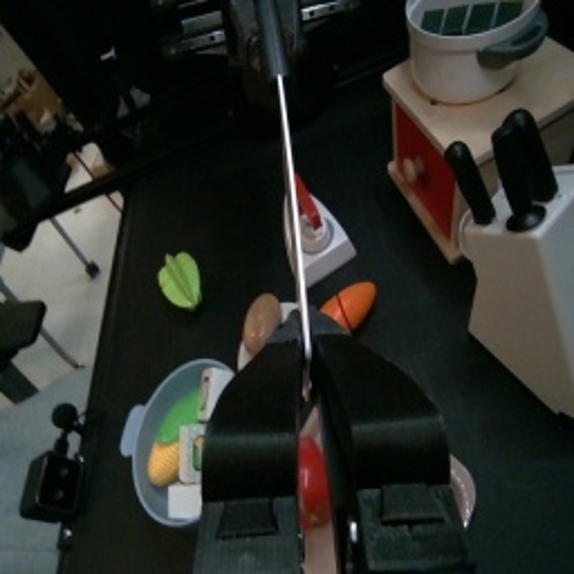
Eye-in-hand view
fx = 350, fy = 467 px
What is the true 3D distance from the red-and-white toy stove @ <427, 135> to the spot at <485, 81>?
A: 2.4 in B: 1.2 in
A
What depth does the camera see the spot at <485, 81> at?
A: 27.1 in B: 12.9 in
B
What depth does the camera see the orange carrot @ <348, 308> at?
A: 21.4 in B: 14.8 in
B
